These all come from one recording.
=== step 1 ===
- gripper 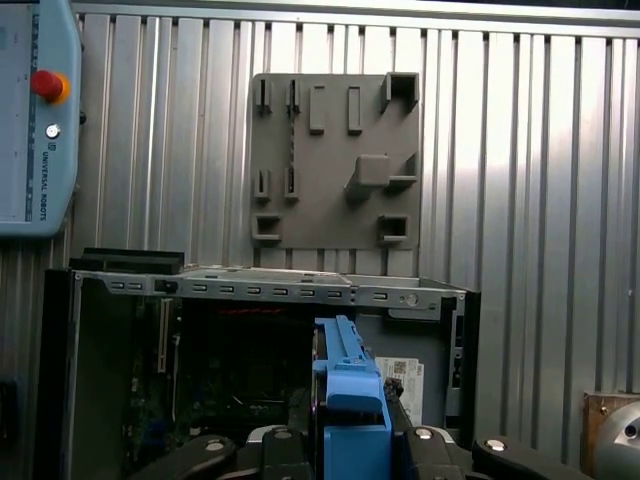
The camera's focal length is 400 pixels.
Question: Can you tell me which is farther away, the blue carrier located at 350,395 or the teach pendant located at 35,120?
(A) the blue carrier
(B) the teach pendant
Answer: B

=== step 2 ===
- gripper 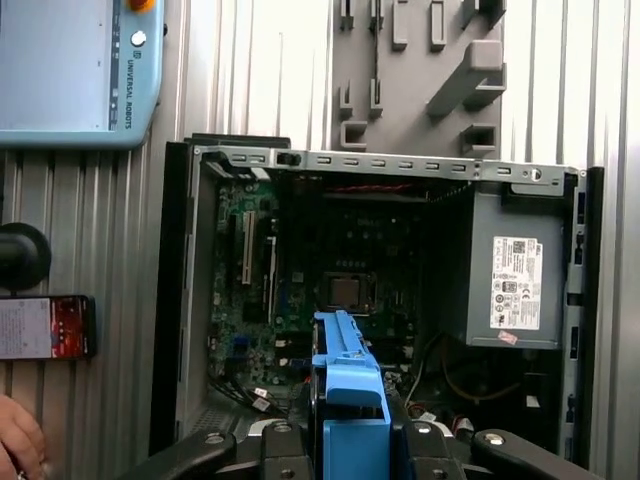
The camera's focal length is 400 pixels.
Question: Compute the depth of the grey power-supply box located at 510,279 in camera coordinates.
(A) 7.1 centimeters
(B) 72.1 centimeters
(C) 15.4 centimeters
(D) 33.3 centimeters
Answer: D

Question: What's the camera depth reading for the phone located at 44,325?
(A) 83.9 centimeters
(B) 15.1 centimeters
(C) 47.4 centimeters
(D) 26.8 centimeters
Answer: C

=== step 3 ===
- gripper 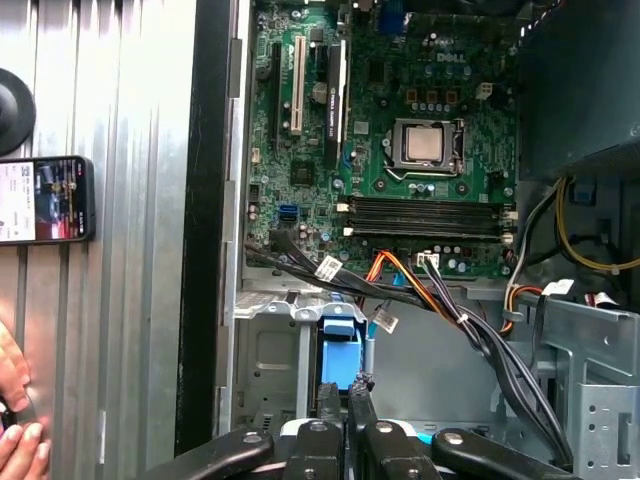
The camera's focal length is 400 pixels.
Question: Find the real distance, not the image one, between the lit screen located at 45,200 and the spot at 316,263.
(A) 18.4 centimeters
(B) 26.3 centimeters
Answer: B

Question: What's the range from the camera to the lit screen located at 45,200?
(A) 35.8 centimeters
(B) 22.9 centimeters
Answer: A

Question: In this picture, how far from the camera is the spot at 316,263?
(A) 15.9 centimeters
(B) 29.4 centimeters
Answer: B

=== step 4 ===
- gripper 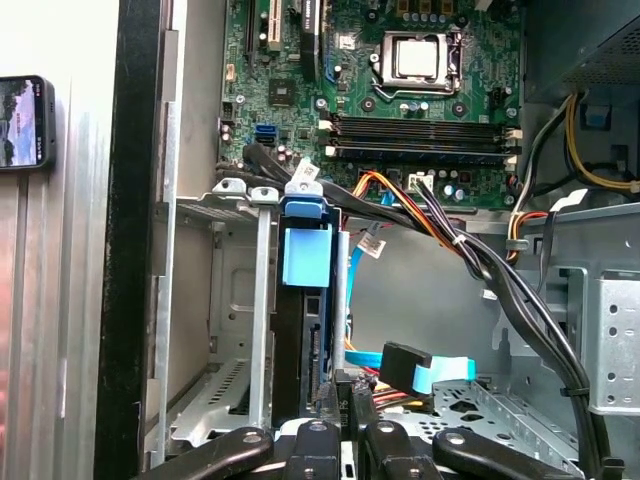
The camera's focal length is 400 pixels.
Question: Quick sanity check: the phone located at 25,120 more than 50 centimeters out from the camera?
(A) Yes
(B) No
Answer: B

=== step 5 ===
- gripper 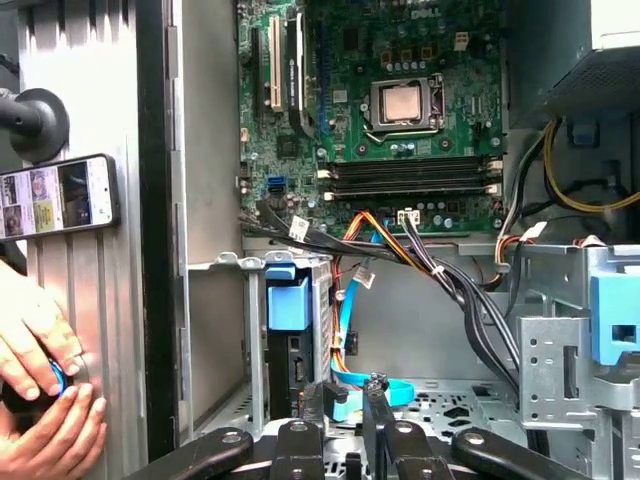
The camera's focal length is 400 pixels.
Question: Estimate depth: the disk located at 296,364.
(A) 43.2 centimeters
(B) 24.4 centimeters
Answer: B

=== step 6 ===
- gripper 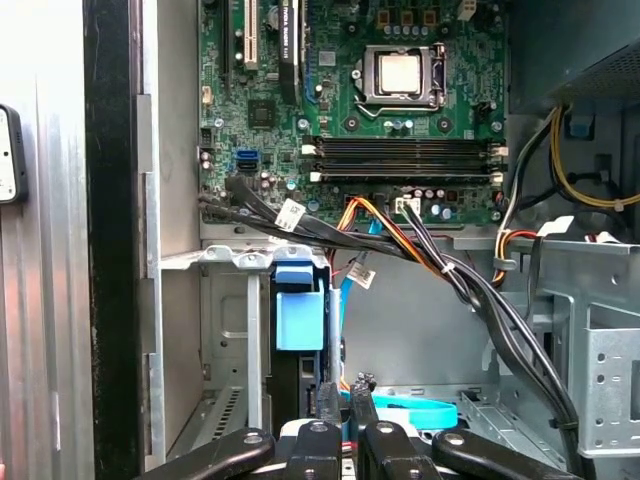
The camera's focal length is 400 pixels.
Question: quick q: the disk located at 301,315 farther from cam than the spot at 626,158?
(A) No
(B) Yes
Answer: A

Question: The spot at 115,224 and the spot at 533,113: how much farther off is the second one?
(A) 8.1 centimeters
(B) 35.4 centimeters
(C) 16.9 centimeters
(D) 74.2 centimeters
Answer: C

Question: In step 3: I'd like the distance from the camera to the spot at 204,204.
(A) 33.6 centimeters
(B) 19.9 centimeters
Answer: B

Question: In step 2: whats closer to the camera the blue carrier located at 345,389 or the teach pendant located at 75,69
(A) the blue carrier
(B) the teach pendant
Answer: A

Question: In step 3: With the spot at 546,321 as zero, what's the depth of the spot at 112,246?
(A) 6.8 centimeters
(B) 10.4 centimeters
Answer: A

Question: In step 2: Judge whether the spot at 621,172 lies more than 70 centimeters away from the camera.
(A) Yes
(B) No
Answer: B

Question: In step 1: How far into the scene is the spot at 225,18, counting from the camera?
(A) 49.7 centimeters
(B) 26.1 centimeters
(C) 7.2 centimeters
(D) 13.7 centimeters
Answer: A

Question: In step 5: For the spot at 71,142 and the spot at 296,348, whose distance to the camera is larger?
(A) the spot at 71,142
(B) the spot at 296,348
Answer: A

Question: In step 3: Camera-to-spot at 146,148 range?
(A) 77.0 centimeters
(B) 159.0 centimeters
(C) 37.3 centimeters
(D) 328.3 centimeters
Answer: C

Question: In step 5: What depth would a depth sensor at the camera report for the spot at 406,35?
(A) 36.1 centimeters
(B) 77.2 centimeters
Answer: A

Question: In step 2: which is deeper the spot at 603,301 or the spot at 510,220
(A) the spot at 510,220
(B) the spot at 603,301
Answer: B

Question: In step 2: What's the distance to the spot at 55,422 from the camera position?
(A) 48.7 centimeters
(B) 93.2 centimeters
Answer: A

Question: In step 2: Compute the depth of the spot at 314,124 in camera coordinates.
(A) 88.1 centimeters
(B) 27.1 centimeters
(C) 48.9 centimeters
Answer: C

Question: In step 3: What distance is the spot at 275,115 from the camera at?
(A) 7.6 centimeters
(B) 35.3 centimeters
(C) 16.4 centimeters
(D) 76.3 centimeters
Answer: B

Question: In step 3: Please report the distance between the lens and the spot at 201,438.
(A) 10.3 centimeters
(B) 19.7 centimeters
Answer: B

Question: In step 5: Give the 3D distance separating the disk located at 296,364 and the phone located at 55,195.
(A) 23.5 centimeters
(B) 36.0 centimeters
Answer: B

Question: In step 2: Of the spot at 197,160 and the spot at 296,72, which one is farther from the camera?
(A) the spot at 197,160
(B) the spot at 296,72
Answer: B

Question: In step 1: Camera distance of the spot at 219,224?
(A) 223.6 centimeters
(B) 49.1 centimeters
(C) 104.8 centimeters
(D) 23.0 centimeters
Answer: B

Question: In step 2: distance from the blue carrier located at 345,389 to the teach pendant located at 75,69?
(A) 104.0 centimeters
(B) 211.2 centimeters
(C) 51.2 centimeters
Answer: C

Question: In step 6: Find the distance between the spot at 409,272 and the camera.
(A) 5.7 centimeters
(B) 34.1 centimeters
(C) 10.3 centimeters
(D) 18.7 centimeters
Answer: B

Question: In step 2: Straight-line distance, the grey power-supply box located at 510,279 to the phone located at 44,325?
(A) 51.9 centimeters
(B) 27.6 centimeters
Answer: A

